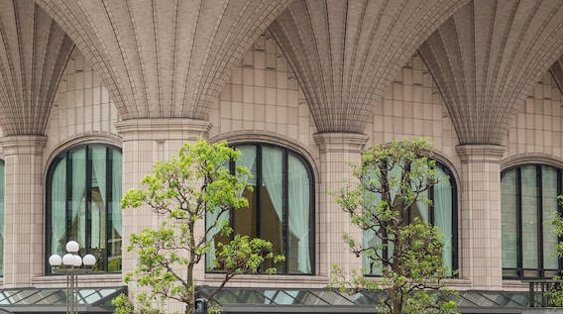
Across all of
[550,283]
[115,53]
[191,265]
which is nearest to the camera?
[191,265]

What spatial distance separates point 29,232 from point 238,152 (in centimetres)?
1373

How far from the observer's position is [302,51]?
49445 mm

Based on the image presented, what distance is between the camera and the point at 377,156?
135 feet

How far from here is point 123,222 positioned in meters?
46.6

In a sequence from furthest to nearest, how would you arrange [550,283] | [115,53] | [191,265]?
[550,283]
[115,53]
[191,265]

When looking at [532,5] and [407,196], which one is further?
[532,5]

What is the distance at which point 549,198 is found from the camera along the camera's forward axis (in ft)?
188

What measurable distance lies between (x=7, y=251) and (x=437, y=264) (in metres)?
17.3

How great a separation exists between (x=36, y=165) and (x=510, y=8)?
18198 mm

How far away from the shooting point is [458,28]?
52.6m

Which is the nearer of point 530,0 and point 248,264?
point 248,264

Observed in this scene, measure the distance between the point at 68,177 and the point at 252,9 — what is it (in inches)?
410

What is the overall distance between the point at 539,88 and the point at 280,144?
13117mm

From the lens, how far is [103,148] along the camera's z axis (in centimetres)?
4927

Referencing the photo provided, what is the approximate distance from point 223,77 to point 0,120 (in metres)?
9.85

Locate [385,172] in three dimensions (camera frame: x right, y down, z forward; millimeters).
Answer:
(3028, 466, 41526)

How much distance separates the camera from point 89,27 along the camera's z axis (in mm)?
43974

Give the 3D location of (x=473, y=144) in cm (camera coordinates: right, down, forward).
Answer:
(726, -49, 5402)

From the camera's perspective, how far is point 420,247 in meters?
40.9

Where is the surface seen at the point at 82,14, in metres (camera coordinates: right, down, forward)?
(-6.19, -4.45, 43.62)

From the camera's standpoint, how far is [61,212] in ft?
166

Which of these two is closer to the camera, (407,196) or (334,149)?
(407,196)
